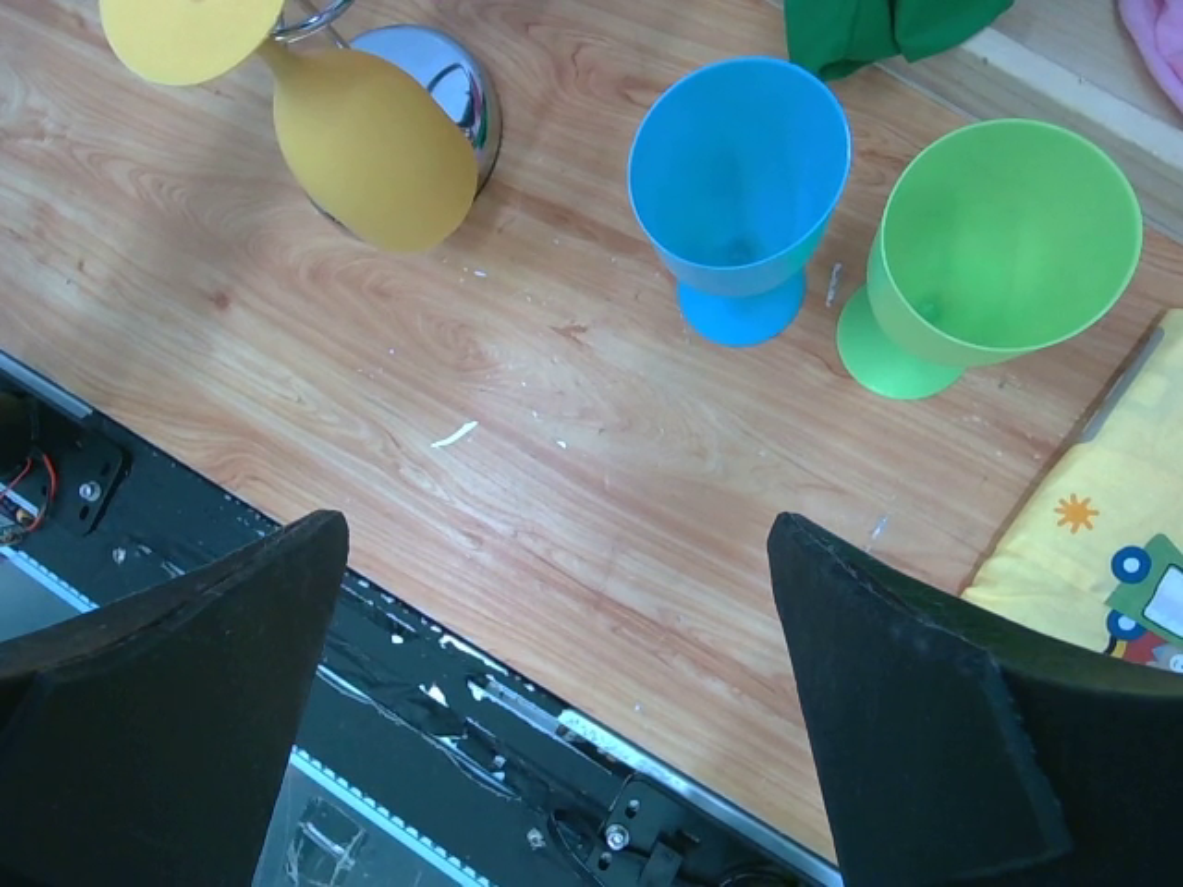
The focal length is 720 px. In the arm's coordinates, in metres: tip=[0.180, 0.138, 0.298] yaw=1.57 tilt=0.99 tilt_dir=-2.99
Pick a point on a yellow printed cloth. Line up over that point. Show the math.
Yellow printed cloth: pixel (1085, 568)
Going straight down, the gripper lands at: (678, 523)
Error right in the picture ≈ 0.210 m
Error up in the picture ≈ -0.022 m
Picture right, in the arm's axes = (cos(yaw), sin(yaw)) = (cos(1.57), sin(1.57)) = (0.001, 1.000)
Picture up, in the arm's axes = (-sin(yaw), cos(yaw)) = (-1.000, 0.001)
Move = error right · picture right + error up · picture up = 0.210 · (0.001, 1.000) + (-0.022) · (-1.000, 0.001) = (0.022, 0.210) m
New position = tip + move = (0.180, 0.138) + (0.022, 0.210) = (0.202, 0.348) m
Distance to move = √(0.022² + 0.210²) = 0.211 m
Lined up already (within 0.02 m)? 0.211 ≥ 0.02, so no
